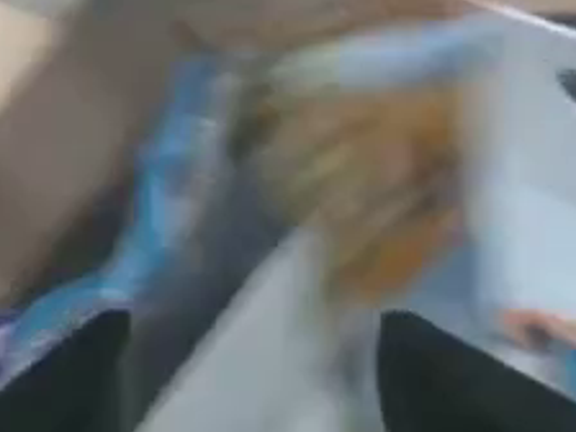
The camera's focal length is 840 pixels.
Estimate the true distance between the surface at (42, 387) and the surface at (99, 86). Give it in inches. 12.3
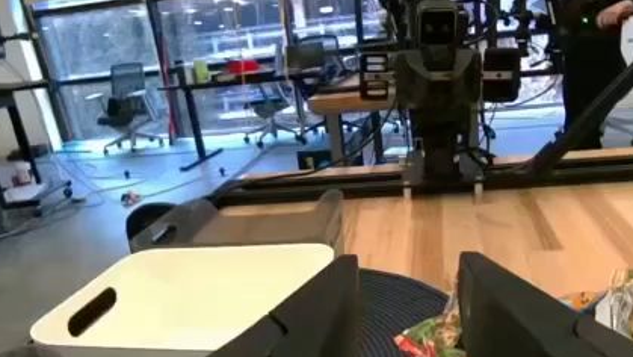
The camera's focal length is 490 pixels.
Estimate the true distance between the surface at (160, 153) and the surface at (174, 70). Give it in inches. 34.9
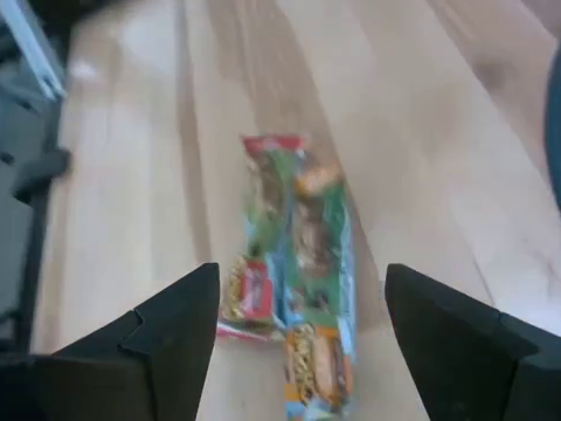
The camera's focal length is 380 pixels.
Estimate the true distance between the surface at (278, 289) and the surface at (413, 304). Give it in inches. 4.0
